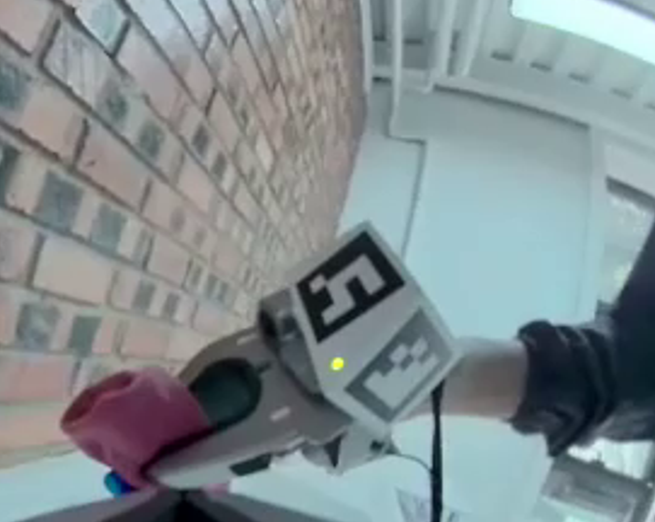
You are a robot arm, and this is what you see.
Is the distance from the camera to the cloth @ column 136, row 419 greater than the distance to pixel column 443, row 201?
(A) No
(B) Yes
(A) No
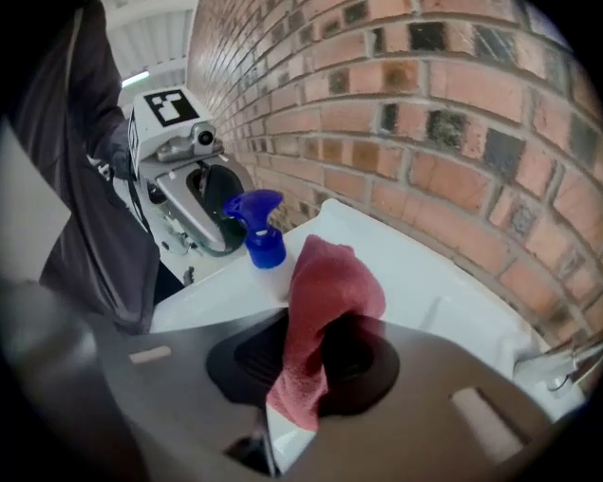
Is the distance from the camera to pixel column 234, row 288 greater than the distance to the red cloth @ column 326, row 292?
(A) Yes
(B) No
(A) Yes
